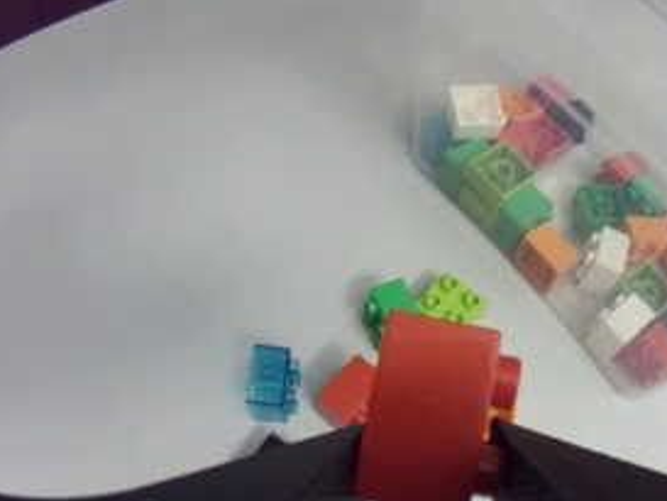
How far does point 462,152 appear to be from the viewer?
32.7 cm

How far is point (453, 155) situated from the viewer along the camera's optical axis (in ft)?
1.117

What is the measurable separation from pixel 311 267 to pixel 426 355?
257 millimetres

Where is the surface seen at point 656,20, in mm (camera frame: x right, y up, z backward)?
(208, 161, -306)

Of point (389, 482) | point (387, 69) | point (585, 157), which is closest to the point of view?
point (389, 482)

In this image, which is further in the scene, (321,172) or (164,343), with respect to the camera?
(321,172)

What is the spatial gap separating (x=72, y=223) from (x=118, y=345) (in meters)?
0.104

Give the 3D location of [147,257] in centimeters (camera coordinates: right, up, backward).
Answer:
(-12.0, -0.3, -34.4)

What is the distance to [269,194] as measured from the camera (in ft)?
1.220

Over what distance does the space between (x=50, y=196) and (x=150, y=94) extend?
0.388 ft

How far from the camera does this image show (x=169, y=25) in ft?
1.596

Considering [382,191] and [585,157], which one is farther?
[382,191]

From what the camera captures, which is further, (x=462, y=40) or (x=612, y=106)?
(x=462, y=40)

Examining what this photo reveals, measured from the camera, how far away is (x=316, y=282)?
0.335 meters

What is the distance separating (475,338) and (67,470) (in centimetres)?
27.5

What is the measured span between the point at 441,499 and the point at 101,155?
0.384 metres

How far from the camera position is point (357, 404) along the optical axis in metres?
0.262

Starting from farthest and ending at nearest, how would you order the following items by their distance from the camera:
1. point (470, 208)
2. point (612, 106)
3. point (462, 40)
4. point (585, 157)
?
point (470, 208) → point (462, 40) → point (585, 157) → point (612, 106)

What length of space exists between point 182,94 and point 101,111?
6.9 centimetres

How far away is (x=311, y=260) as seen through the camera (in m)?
0.343

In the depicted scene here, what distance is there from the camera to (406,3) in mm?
512

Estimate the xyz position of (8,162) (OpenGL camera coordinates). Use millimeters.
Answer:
(-267, 74, -393)

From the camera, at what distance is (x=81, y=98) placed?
16.95 inches
